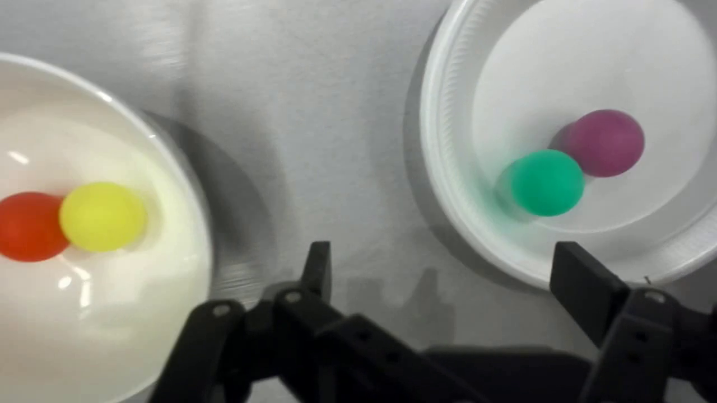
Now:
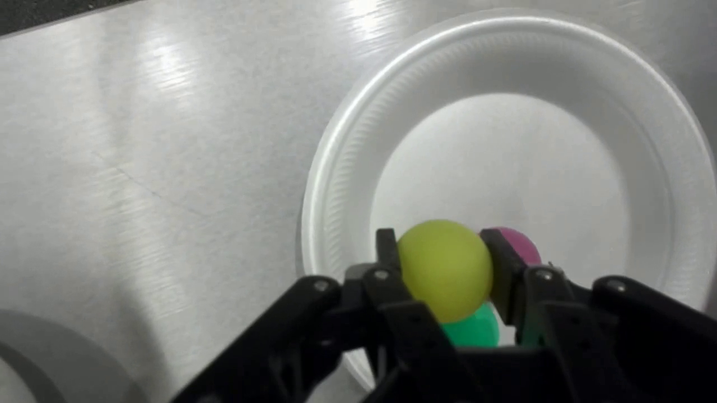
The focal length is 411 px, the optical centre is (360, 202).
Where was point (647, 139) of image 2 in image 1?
out of view
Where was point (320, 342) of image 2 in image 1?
on the gripper
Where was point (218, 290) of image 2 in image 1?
[334, 130]
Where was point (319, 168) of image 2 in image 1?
[448, 23]
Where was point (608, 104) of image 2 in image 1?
out of view
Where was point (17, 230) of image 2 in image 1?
[174, 50]
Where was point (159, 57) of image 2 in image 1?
out of view
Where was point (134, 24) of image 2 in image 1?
out of view
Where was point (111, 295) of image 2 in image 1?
[246, 119]
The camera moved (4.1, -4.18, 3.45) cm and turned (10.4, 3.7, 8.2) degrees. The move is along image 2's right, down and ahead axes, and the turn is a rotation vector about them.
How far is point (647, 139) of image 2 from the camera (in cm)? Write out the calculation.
In image 1: out of view, so can't triangulate
Depth ≈ 22.3 cm
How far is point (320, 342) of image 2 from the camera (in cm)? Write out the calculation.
In image 1: it moves with the camera, so can't triangulate
Depth ≈ 11.7 cm
